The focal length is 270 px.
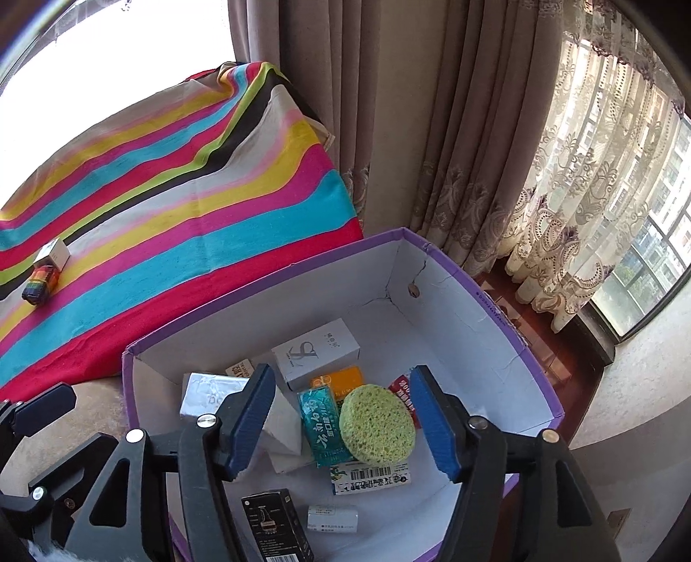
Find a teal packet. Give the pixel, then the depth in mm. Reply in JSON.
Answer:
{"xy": [322, 426], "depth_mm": 205}

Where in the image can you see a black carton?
(277,528)

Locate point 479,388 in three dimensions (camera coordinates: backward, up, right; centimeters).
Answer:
(-24.7, -9.7, 14.9)

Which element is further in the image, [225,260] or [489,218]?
[489,218]

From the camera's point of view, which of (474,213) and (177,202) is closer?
(177,202)

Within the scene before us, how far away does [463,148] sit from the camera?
0.649 meters

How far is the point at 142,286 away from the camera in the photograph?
21.8cm

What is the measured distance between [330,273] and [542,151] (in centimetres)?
81.9

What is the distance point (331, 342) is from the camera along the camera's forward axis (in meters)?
0.269

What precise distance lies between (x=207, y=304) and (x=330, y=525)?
221mm

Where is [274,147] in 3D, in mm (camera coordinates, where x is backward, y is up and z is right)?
(-310, 204, -89)

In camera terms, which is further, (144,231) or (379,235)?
(144,231)

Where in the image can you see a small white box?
(52, 253)

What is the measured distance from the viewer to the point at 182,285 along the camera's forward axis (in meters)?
0.219

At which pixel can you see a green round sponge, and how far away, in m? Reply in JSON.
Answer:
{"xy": [378, 424], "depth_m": 0.203}

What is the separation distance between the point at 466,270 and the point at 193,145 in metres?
0.957

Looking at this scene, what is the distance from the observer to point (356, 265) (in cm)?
26.5

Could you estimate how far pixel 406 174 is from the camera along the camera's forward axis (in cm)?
83.2

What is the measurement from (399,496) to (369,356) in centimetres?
16.1

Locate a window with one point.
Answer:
(648, 260)

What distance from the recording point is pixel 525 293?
805 mm

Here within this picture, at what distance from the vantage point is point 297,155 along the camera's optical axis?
28.7 cm
